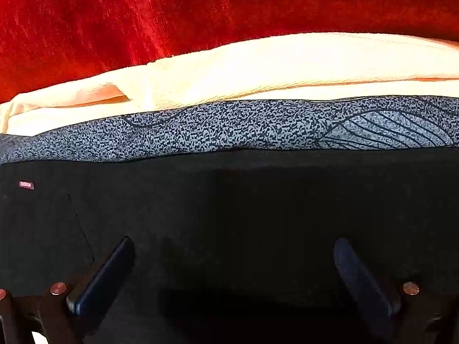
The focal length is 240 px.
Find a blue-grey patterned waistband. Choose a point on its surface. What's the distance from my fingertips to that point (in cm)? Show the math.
Where the fingertips would meet: at (233, 227), depth ≈ 13.1 cm
Blue-grey patterned waistband: at (366, 122), depth ≈ 12.5 cm
Ahead = object depth - fingertip depth = 12.5 - 13.1 = -0.6 cm
Right of the fingertips ≈ 7.7 cm
Down from the fingertips ≈ -5.9 cm
Straight-line distance = √(ahead² + right² + down²) = √((-0.6)² + 7.7² + (-5.9)²) = 9.7 cm
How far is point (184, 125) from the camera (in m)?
0.155
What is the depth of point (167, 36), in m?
0.172
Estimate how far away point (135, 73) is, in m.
0.190
